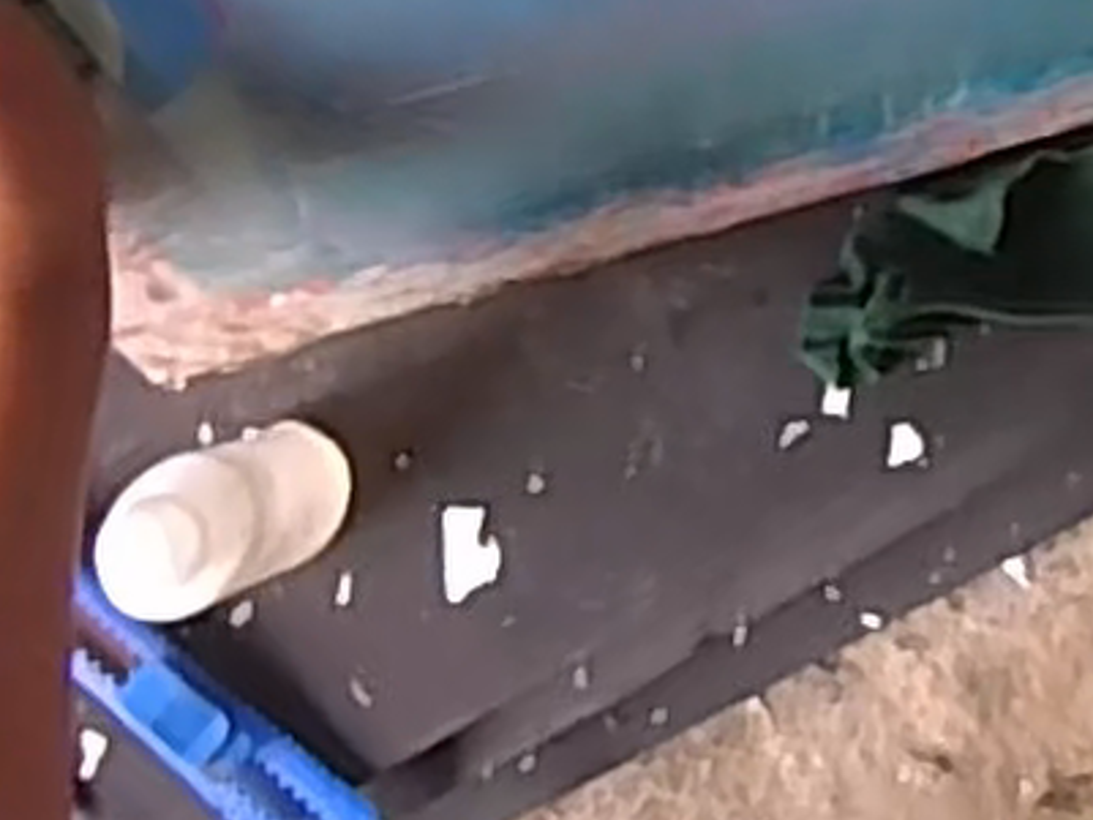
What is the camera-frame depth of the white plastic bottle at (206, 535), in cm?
43.9
